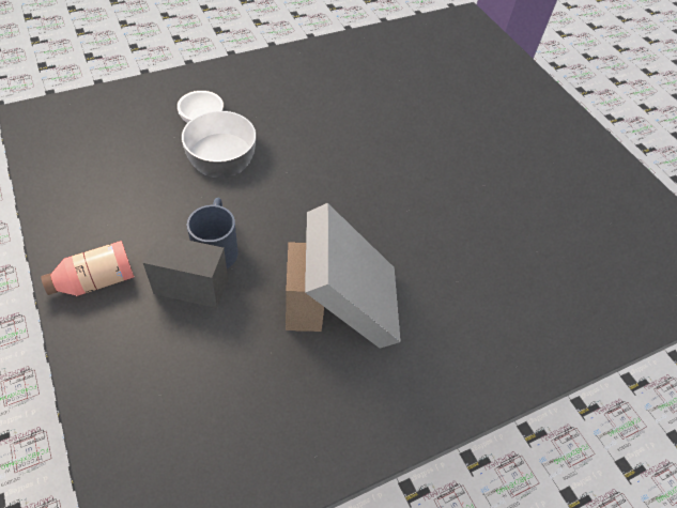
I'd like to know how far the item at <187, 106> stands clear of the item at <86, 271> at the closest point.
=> 0.298 meters
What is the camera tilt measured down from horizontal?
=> 54 degrees
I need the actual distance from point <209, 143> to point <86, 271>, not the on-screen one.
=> 0.348 meters
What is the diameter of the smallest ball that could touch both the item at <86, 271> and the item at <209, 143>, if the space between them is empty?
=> 0.196 meters
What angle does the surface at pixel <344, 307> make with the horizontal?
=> 90 degrees
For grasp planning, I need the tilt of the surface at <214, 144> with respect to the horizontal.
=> 0 degrees
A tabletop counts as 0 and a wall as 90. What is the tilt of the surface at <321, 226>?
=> 38 degrees
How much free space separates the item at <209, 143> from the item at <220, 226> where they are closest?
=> 0.082 meters
